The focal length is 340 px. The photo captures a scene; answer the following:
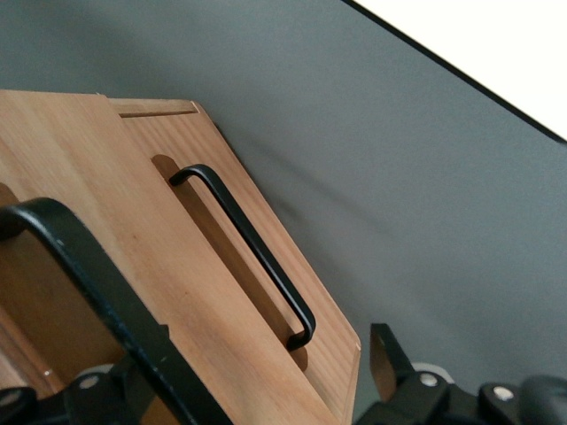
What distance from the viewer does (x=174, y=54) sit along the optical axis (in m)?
0.368

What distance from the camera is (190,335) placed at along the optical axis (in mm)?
178

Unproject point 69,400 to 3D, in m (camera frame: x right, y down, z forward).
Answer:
(-0.056, 0.049, 0.088)

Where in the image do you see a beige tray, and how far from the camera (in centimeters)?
(496, 45), 28.5 centimeters

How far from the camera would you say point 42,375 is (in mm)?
126

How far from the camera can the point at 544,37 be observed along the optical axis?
0.275m

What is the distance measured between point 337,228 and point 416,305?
4.78 inches

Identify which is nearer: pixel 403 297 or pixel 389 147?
pixel 389 147

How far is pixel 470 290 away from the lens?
354mm

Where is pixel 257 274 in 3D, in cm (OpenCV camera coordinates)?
(-2.5, 5.1, 28.4)

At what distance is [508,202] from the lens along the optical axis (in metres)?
0.318

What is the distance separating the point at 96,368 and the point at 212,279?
0.341ft

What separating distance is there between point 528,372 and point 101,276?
0.435 meters

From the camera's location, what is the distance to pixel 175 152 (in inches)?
11.57

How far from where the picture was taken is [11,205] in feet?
0.325

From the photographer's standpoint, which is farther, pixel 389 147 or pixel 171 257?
pixel 389 147

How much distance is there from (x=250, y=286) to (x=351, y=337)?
0.529ft

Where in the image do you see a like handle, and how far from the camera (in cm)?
(259, 248), 25.6 cm

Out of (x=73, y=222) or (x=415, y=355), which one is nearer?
(x=73, y=222)
